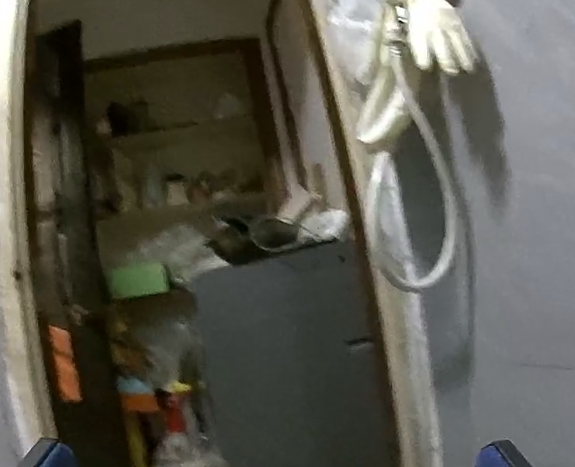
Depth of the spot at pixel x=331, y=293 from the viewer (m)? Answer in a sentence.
The distance between the lens and the spot at pixel x=331, y=293 is 1.262 m.

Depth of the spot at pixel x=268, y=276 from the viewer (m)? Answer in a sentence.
The distance between the lens and the spot at pixel x=268, y=276 is 1.232 m.

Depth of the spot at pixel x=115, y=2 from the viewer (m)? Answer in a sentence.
The distance between the lens and the spot at pixel x=115, y=2 is 1.785 m.

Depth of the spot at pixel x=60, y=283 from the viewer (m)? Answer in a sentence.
The distance between the lens and the spot at pixel x=60, y=283 is 1.543 m.

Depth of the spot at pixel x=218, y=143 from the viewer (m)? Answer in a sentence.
The distance between the lens and the spot at pixel x=218, y=143 is 2.266 m.

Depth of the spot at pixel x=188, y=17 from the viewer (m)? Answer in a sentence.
The distance between the lens and the spot at pixel x=188, y=17 is 2.059 m.

